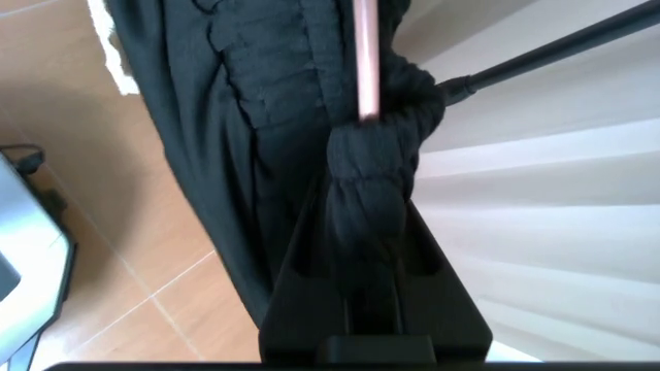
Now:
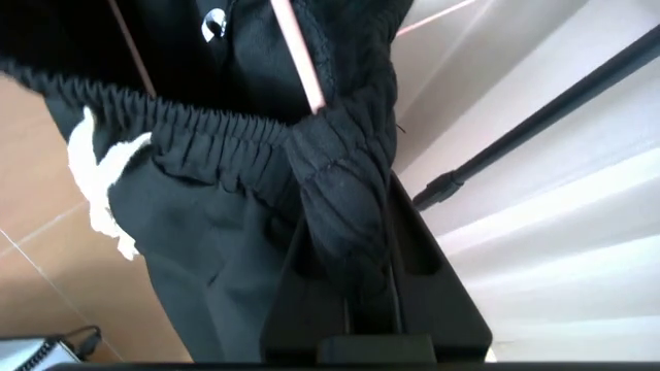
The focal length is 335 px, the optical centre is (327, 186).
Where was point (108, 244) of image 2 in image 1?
[60, 64]
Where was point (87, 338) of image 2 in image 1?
[28, 156]
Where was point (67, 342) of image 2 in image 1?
[5, 155]
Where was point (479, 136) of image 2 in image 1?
[500, 54]
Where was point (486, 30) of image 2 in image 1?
out of view
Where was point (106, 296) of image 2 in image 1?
[54, 120]
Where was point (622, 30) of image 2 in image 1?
out of view
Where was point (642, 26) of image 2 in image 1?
out of view
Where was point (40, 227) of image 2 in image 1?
out of view
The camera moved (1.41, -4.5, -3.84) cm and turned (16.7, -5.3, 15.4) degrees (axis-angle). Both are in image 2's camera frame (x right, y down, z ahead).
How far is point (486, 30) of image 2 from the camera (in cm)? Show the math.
In image 1: out of view, so can't triangulate
Depth ≈ 52.7 cm
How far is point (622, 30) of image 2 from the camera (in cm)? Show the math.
In image 1: out of view, so can't triangulate
Depth ≈ 41.2 cm
